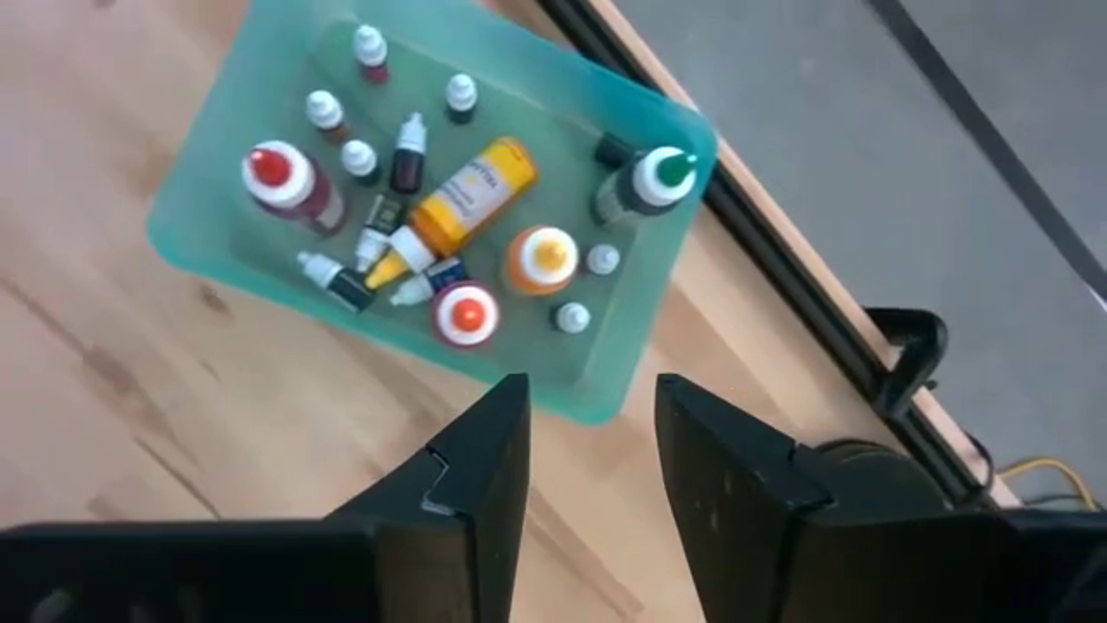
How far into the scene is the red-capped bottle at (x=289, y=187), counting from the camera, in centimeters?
24.9 centimeters

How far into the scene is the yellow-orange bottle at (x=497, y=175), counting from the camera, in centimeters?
33.1 centimeters

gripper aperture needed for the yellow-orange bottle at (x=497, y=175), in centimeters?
3.3 centimeters

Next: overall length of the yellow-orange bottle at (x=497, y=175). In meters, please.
0.123 meters

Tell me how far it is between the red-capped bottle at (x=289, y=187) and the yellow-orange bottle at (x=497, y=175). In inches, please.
4.7 inches

